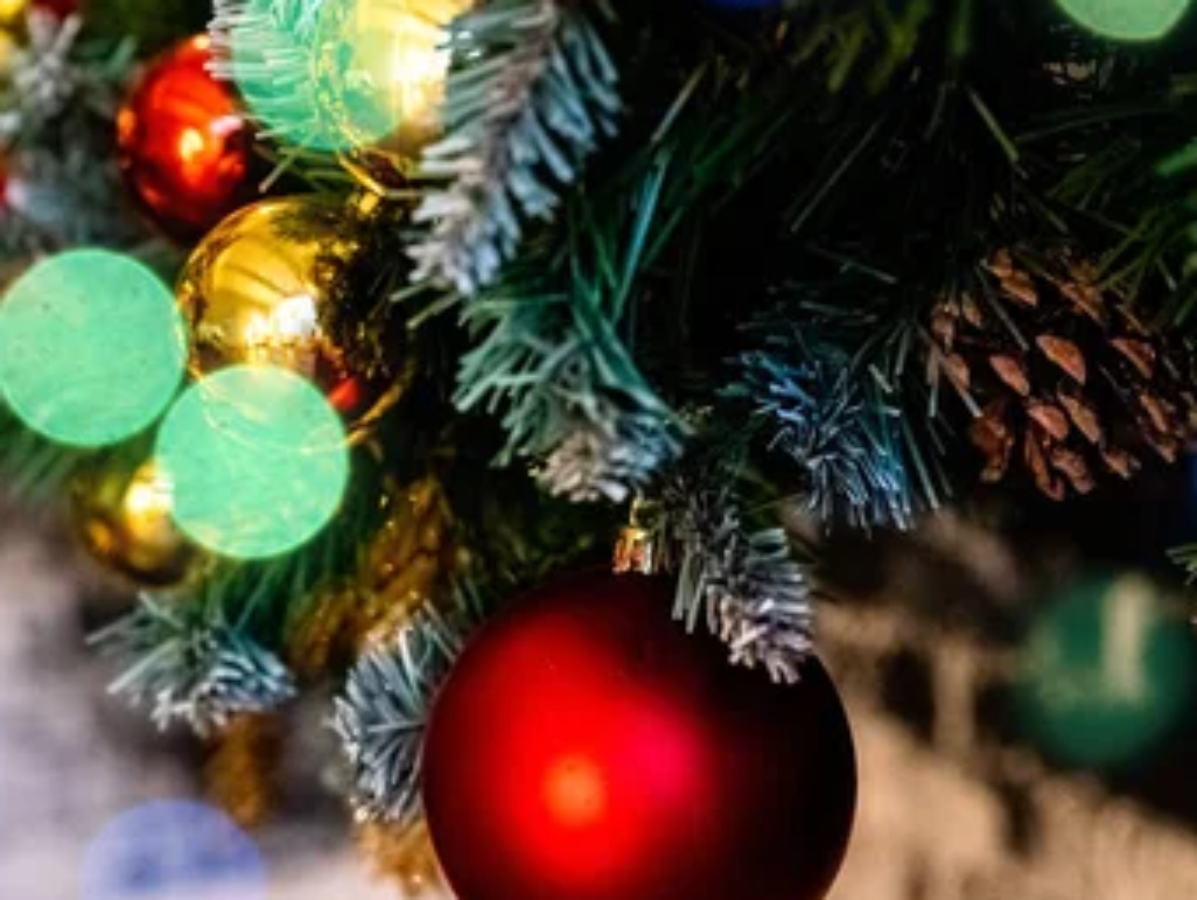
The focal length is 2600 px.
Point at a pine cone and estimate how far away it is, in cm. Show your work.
Location: (1062, 376)
Edge pixels: (936, 306), (1188, 446)
Size in the image = sqrt((1188 - 936)^2 + (446 - 306)^2) = 288 px
Real size ≈ 5.2 cm
Depth = focal length * real size / size in the image = 2600 * 5.2 / 288 = 46.9 cm
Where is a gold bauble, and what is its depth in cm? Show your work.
Location: (281, 302)
Edge pixels: (215, 229), (383, 411)
Size in the image = sqrt((383 - 215)^2 + (411 - 229)^2) = 248 px
Real size ≈ 5.0 cm
Depth = focal length * real size / size in the image = 2600 * 5.0 / 248 = 52.4 cm
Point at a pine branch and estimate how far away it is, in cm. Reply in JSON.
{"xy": [512, 124], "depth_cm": 42.3}
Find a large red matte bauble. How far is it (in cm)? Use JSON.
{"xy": [631, 793], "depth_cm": 45.8}
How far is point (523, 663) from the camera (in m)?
0.473
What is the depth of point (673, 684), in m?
0.464
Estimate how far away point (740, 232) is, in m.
0.504
